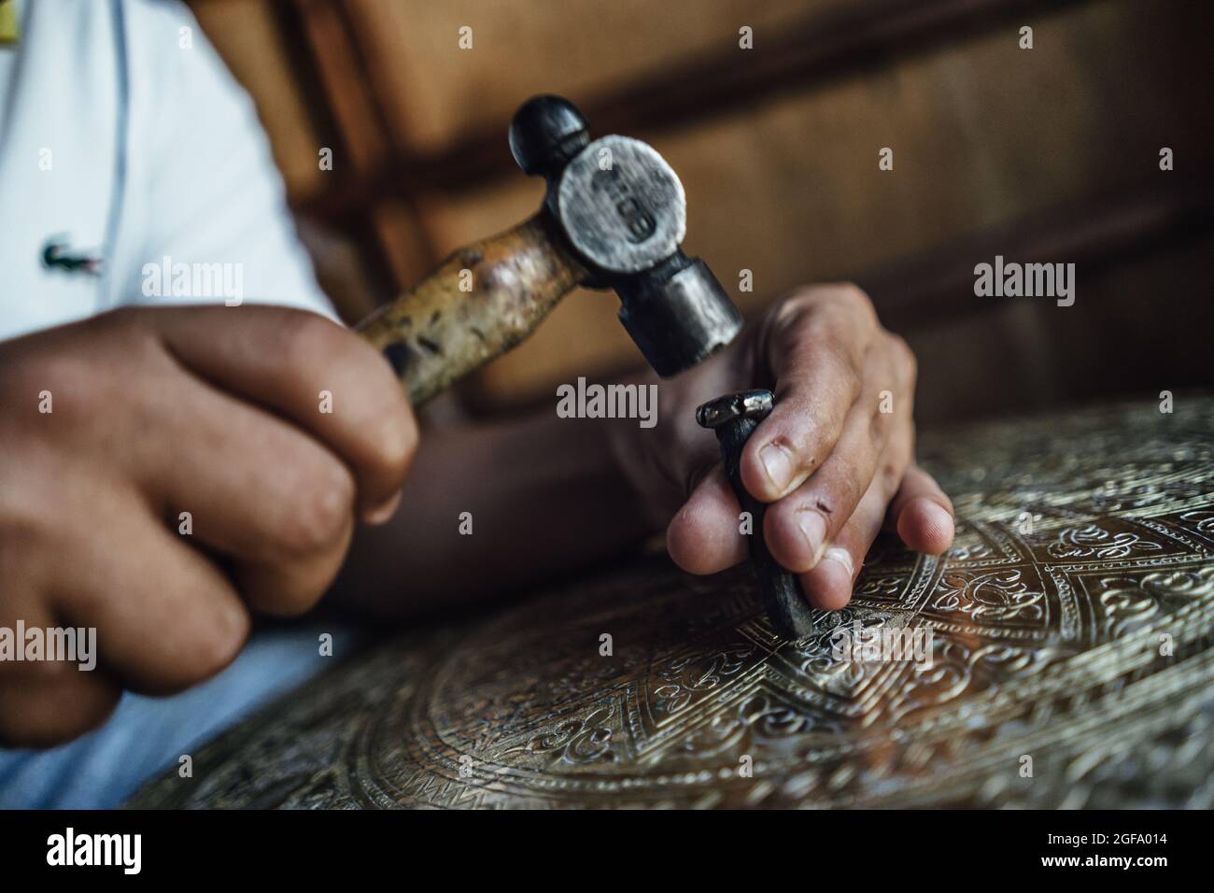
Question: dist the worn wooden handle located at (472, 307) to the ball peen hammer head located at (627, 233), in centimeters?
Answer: Around 4.5 cm

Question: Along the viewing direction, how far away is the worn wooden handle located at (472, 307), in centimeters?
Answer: Around 26.2 cm

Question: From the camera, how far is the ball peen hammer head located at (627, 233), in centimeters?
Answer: Around 25.9 cm

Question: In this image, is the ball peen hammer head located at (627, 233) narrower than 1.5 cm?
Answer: Nope

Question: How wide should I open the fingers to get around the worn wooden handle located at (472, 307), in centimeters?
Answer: Around 2.8 cm

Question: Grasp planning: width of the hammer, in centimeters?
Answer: Around 7.7 cm

